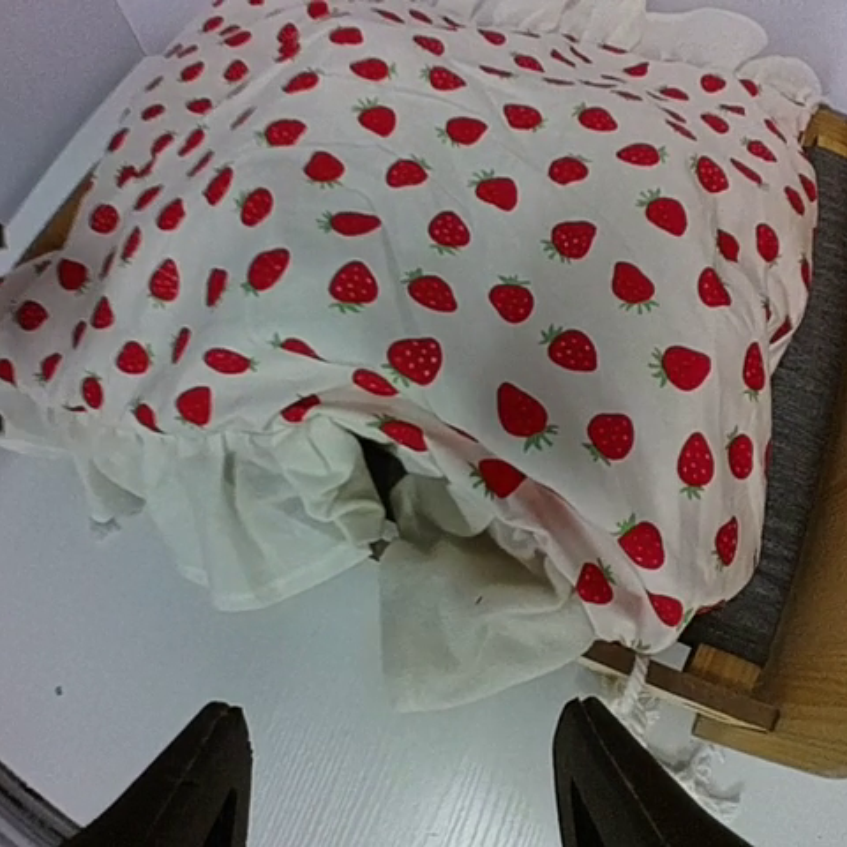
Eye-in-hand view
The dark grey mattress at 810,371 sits 251 mm from the camera.
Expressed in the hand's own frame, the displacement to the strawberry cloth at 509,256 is 39 mm right, 49 mm up and 154 mm forward.
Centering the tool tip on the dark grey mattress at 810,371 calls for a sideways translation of 200 mm right.
